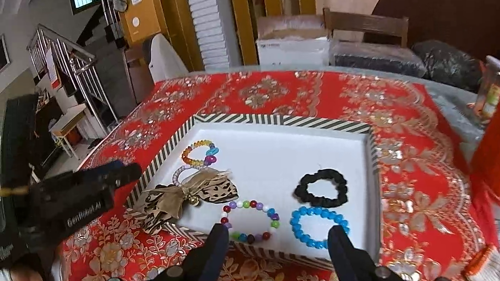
**The black scrunchie: how wide? Measure in millimetres. No need to be exact.**
66 mm

**How far from the camera would you say the cloth at (x=431, y=236) is? Measure in millimetres. No need to be exact.**
214 mm

**How far is the black scrunchie at (x=328, y=174) to the leopard-print bow at (x=209, y=185)? Measure in millimetres. No need to be exact.**
159 mm

